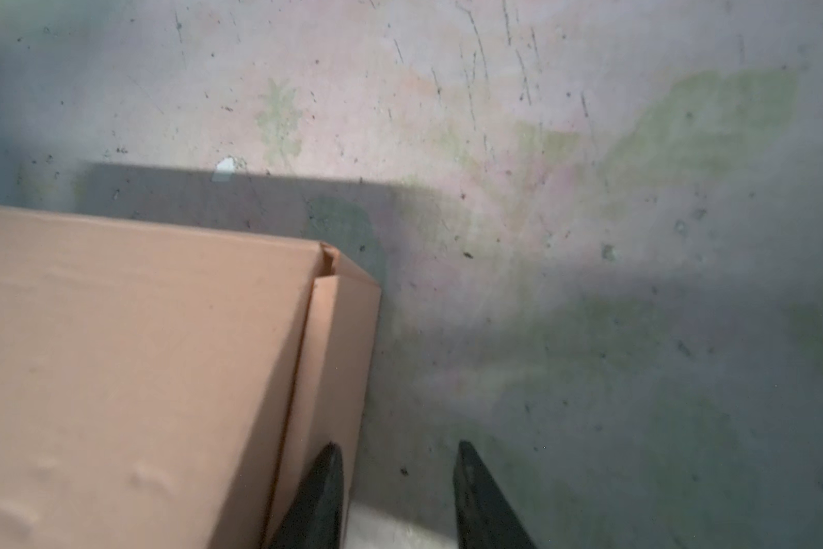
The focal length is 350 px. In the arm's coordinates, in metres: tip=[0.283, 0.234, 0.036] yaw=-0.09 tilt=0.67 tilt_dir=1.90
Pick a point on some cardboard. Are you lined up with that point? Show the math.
Cardboard: at (100, 351)
Going straight down, the gripper lands at: (411, 433)
Error right in the picture ≈ -0.073 m
Error up in the picture ≈ 0.028 m
Picture right, in the arm's axes = (cos(yaw), sin(yaw)) = (cos(-0.09), sin(-0.09)) = (0.996, -0.090)
Picture up, in the arm's axes = (-sin(yaw), cos(yaw)) = (0.090, 0.996)
Move = error right × picture right + error up × picture up = -0.073 × (0.996, -0.090) + 0.028 × (0.090, 0.996) = (-0.070, 0.034) m
Target = tip + move = (0.283, 0.234) + (-0.070, 0.034) = (0.213, 0.268) m
Length of the move = √((-0.070)² + 0.034²) = 0.078 m
Lined up (within 0.02 m)? 0.078 ≥ 0.02, so no
